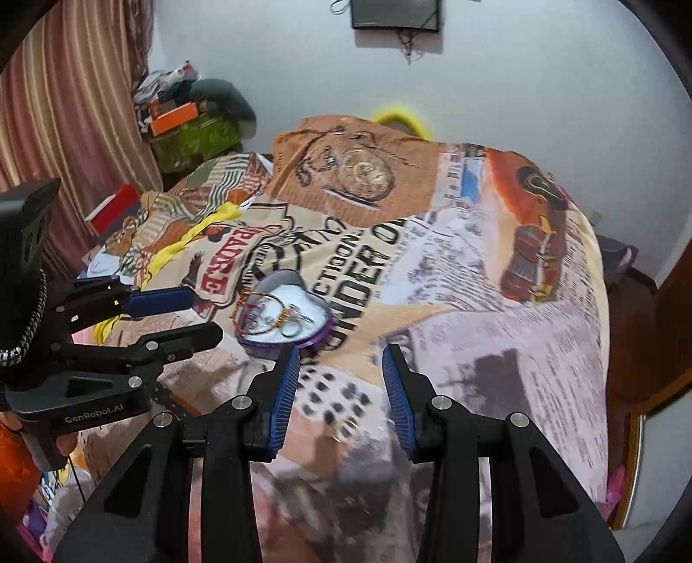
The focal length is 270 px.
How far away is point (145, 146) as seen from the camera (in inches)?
48.37

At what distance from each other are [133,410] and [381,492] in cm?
15.9

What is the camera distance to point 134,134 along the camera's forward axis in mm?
1129

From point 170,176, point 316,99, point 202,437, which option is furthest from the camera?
point 170,176

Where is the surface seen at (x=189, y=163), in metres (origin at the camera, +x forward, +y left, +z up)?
(1.283, 0.876, 0.726)

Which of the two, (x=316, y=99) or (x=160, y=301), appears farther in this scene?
(x=316, y=99)

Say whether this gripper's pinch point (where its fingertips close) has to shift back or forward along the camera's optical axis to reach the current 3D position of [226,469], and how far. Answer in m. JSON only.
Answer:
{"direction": "back", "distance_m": 0.078}

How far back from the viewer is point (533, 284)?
32.3 cm

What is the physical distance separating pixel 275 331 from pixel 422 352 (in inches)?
5.72

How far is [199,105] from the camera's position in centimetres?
109.6

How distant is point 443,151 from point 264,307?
2.110 ft

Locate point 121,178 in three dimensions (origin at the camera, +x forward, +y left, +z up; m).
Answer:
(1.213, 1.412, 0.708)

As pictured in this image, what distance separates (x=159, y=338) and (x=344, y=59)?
1429mm

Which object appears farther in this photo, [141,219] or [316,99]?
[316,99]

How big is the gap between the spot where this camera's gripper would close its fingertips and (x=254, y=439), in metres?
0.07

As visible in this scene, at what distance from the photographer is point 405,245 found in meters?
0.36

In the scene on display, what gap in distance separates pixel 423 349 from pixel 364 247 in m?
0.17

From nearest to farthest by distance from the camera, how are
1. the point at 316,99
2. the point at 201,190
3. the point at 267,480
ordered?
the point at 267,480
the point at 201,190
the point at 316,99

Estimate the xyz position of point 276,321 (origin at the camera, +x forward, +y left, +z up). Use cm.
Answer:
(27.3, 6.4, -3.7)

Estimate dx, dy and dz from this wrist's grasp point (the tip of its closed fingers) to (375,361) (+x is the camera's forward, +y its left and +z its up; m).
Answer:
(0.087, -0.030, -0.026)

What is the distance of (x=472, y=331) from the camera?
9.20 inches

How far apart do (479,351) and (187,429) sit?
9.38 inches

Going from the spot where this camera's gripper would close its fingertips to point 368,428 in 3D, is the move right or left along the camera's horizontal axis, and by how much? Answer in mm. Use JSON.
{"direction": "right", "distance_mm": 23}

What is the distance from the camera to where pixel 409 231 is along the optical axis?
14.58 inches

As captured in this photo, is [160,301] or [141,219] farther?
[141,219]

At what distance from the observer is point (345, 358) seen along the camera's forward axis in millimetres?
227

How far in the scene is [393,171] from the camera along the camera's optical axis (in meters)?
0.56
